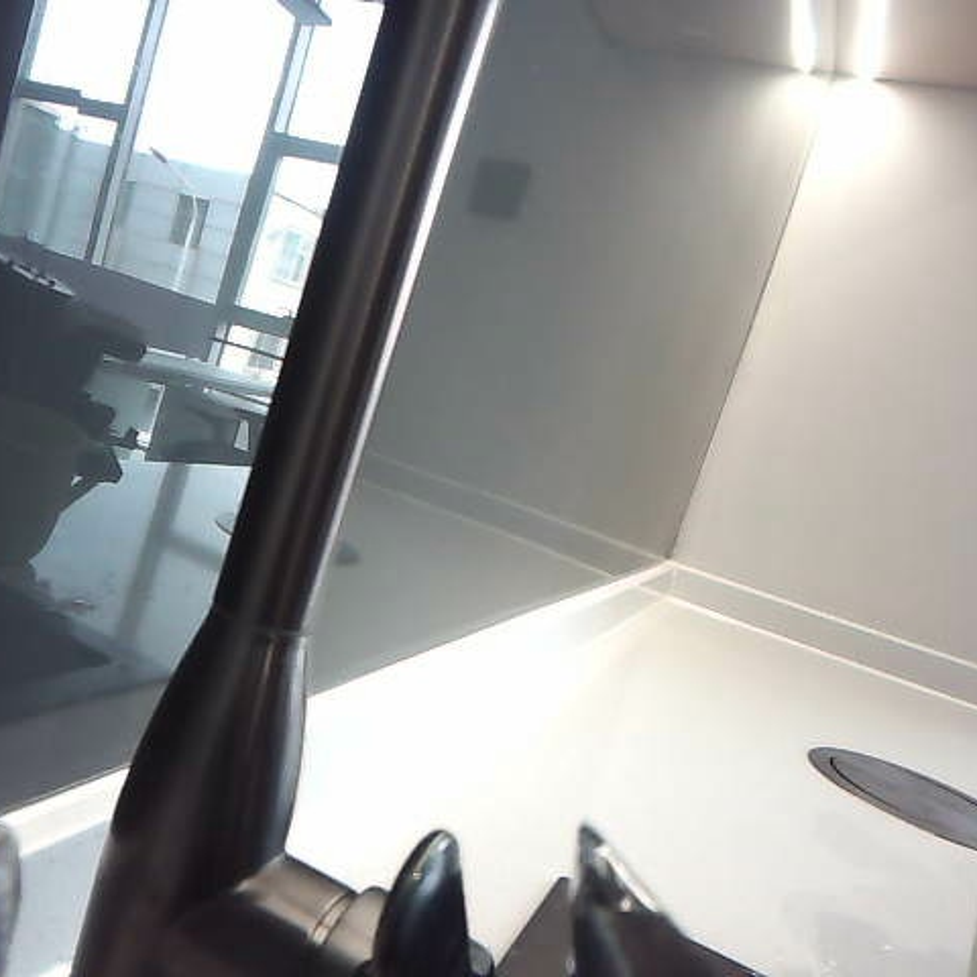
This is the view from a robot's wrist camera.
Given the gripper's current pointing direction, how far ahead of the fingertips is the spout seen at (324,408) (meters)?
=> 0.124
